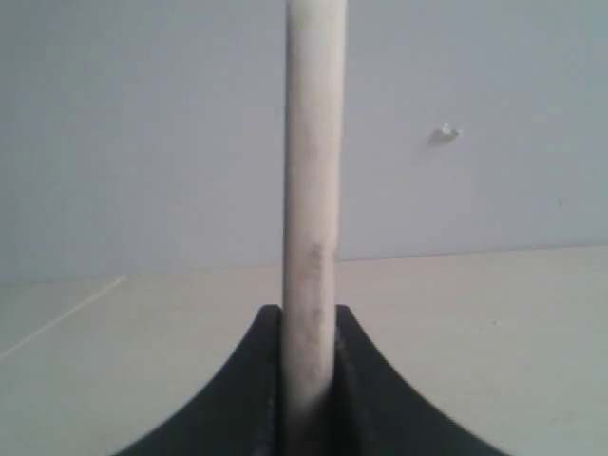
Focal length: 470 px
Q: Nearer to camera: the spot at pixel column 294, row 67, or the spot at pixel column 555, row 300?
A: The spot at pixel column 294, row 67.
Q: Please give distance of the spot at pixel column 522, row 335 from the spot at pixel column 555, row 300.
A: About 52 millimeters apart.
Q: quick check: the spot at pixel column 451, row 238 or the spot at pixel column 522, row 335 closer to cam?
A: Pretty sure it's the spot at pixel column 522, row 335.
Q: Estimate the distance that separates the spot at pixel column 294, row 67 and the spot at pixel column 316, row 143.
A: Around 13 millimeters.
